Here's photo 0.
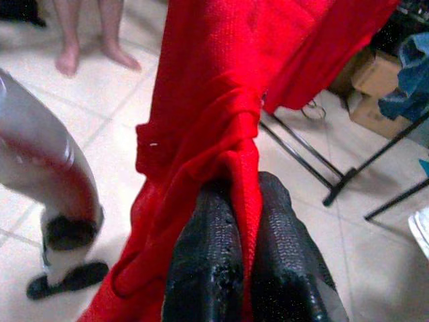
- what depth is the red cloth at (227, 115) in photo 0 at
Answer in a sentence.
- The red cloth at (227, 115) in photo 0 lies at roughly 0.081m from the camera.
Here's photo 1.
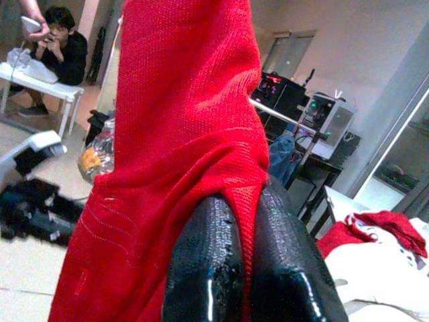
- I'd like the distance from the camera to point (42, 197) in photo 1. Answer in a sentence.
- Point (42, 197) in photo 1 lies at roughly 0.294m from the camera.
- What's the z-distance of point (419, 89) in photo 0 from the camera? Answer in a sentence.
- Point (419, 89) in photo 0 lies at roughly 0.934m from the camera.
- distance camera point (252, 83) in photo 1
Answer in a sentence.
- Relative to the camera, point (252, 83) in photo 1 sits at a depth of 0.097m.
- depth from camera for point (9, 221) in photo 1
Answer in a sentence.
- In camera coordinates, point (9, 221) in photo 1 has a depth of 0.275m.
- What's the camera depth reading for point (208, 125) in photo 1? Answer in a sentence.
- Relative to the camera, point (208, 125) in photo 1 sits at a depth of 0.090m.
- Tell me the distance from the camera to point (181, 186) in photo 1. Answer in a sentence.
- From the look of it, point (181, 186) in photo 1 is 0.083m from the camera.
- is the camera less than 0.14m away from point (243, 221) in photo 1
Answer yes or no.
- yes
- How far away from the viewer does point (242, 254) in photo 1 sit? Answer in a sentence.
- The camera's distance to point (242, 254) in photo 1 comes out to 0.061m.
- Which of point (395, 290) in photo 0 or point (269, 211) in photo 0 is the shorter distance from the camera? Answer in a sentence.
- Of point (395, 290) in photo 0 and point (269, 211) in photo 0, the camera is closer to point (269, 211) in photo 0.
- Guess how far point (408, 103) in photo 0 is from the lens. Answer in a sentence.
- Along the camera's viewing axis, point (408, 103) in photo 0 is 0.965m out.
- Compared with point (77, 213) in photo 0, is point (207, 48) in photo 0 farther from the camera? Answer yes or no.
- no
